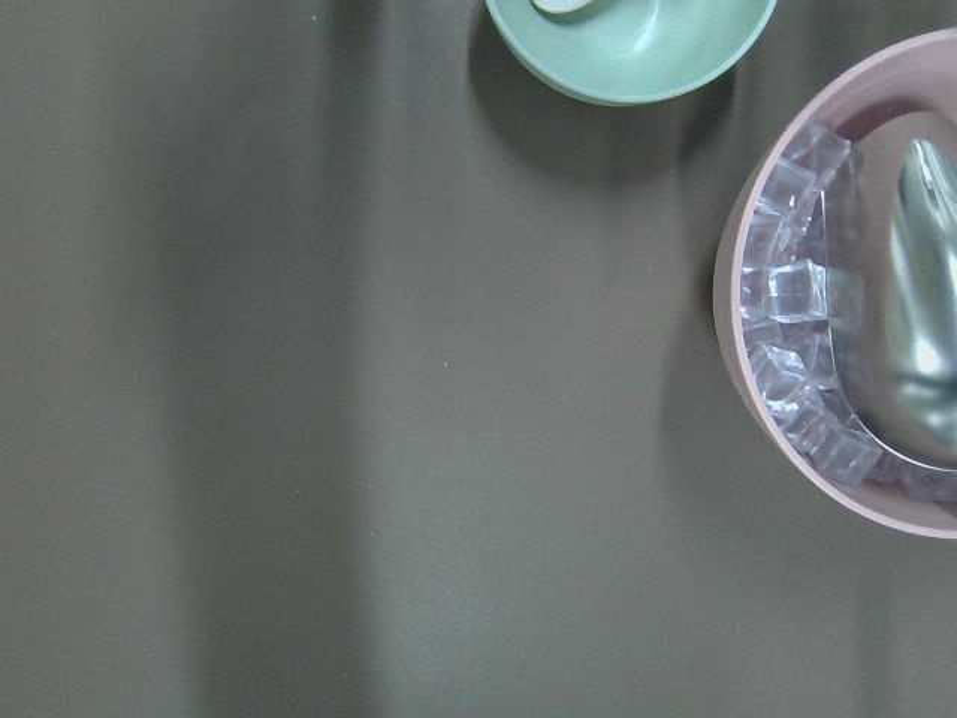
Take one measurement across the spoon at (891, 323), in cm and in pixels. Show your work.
True size ≈ 13.8 cm
Edge pixels: (891, 121), (891, 450)
Apparent size = 450 − 121 = 329 px
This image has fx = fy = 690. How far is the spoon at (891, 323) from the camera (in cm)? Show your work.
Depth = focal length × true size / apparent size = 690 × 13.8 / 329 = 28.9 cm
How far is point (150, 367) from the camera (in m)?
0.346
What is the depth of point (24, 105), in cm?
33.6
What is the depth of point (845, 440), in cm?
29.3
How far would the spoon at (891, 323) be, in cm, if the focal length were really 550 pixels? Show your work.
Depth = focal length × true size / apparent size = 550 × 13.8 / 329 = 23.1 cm
